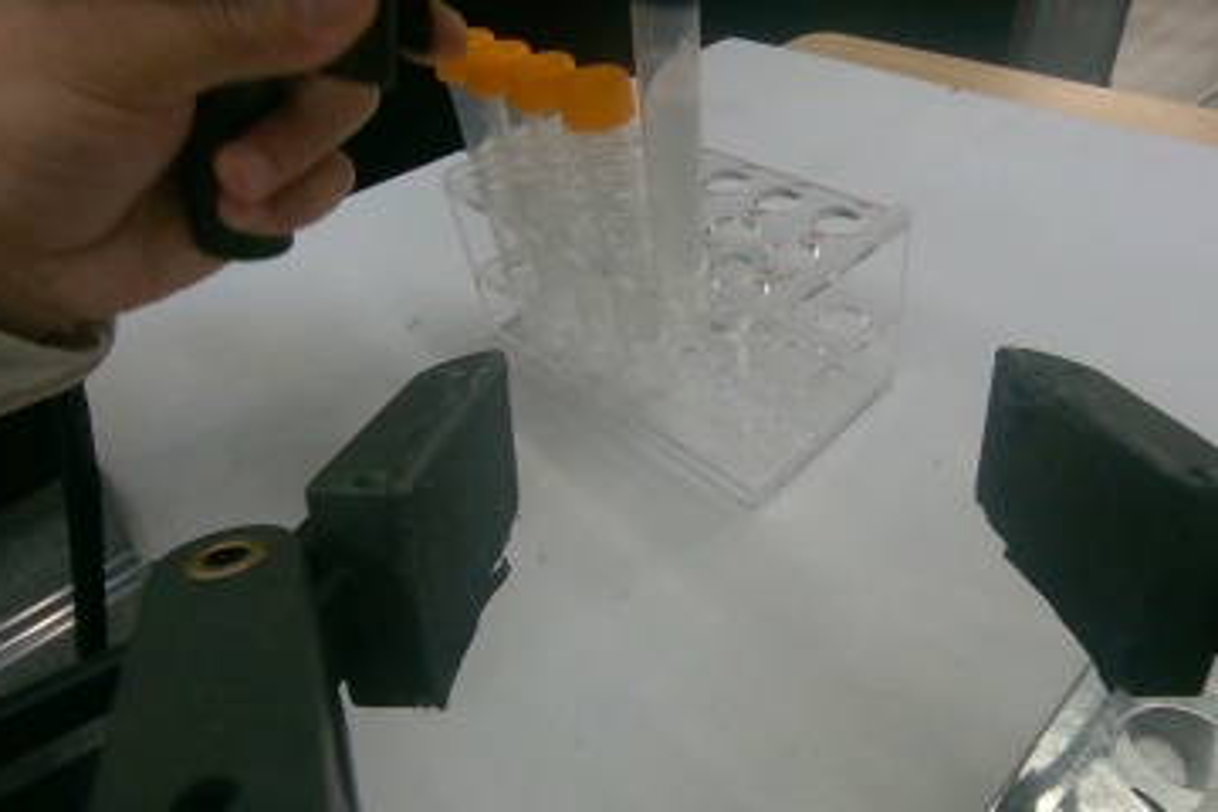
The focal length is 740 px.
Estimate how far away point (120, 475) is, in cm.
28.1
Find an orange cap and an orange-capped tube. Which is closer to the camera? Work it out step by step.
Orange cap: pixel (593, 93), depth ≈ 19.5 cm
Orange-capped tube: pixel (488, 59), depth ≈ 22.3 cm
Compare the depths: 19.5 < 22.3
Answer: orange cap
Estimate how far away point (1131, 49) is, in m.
2.354
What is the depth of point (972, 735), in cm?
18.3
